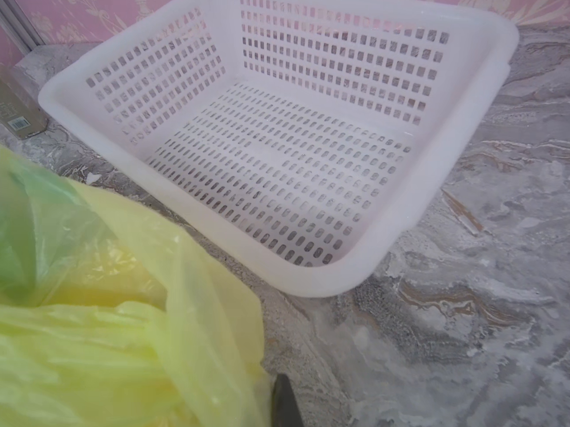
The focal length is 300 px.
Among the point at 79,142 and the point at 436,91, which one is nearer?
the point at 436,91

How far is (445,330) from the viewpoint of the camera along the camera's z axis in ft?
0.71

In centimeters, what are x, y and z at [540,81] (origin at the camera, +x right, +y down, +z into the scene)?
(28.2, -13.7, 35.0)

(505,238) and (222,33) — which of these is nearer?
(505,238)

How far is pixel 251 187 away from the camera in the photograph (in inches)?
12.23

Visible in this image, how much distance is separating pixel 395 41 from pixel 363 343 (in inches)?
9.90

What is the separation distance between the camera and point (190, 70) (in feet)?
1.27

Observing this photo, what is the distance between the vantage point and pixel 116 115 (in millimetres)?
336

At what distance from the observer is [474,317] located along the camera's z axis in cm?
22.0

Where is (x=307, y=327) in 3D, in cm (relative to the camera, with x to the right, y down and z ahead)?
(1.7, 8.2, 23.0)

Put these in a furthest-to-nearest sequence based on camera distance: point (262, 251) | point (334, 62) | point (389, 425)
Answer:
point (334, 62)
point (389, 425)
point (262, 251)

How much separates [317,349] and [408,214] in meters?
0.12

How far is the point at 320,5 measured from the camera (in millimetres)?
314

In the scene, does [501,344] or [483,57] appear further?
[483,57]

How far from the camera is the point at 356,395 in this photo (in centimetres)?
20.1

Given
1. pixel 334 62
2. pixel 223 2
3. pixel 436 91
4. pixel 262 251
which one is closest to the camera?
pixel 262 251

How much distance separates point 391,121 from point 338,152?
0.06 m

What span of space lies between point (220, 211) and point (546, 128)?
333mm

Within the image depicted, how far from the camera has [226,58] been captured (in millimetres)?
415

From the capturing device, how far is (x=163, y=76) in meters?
0.36

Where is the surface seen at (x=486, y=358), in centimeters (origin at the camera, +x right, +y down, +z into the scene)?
(13.5, 9.1, 20.5)

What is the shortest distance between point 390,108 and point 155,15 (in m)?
0.28

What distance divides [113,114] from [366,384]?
1.155 feet
